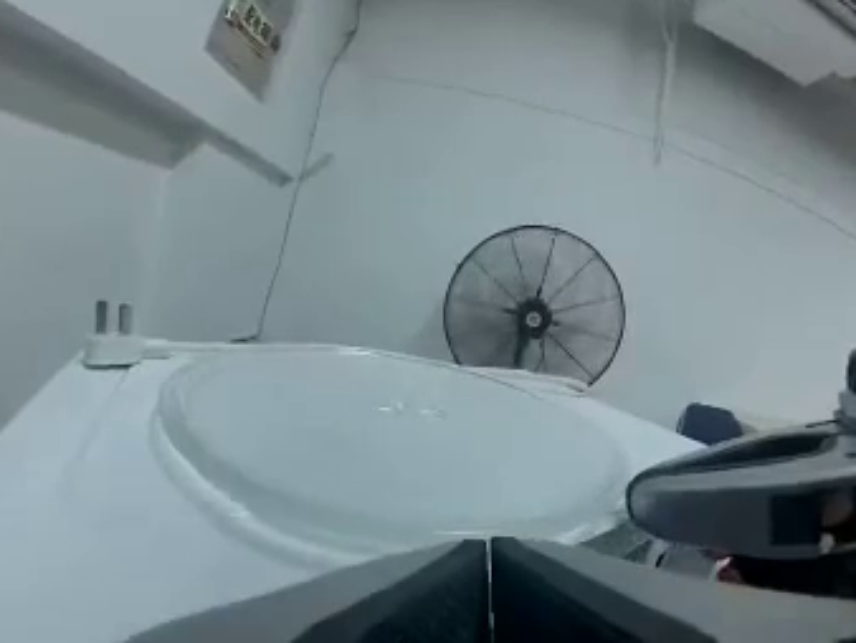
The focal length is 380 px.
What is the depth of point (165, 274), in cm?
105.9
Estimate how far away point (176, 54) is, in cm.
72.8
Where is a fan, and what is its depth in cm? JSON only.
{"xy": [533, 299], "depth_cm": 164.3}
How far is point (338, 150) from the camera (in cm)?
168.6
